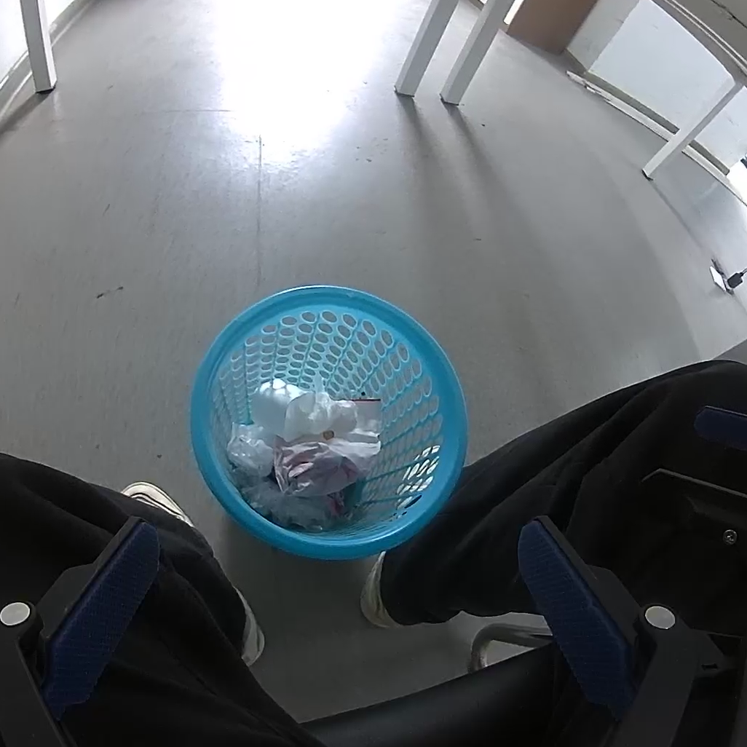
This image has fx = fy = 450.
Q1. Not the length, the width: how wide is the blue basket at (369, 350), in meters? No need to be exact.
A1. 0.26 m

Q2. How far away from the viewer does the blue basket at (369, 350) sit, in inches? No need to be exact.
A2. 21 in

